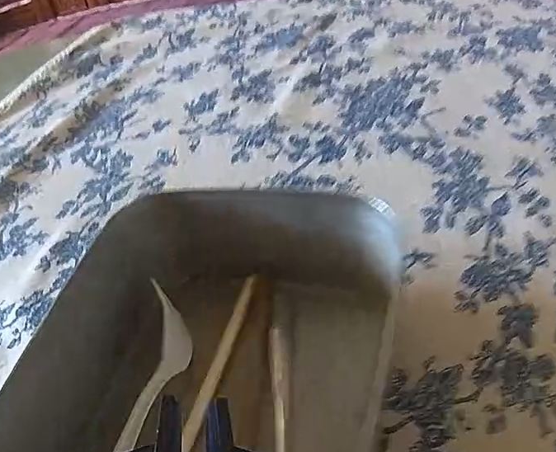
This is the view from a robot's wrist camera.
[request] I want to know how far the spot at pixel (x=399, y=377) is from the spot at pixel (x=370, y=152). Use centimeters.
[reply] 15.5 cm.
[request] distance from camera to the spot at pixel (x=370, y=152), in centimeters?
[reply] 30.6 cm.
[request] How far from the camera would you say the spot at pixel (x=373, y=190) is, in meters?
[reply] 0.280 m.
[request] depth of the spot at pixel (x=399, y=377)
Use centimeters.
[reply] 19.1 cm.
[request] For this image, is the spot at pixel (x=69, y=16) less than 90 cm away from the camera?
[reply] No.
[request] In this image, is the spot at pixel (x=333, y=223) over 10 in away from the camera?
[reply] No.
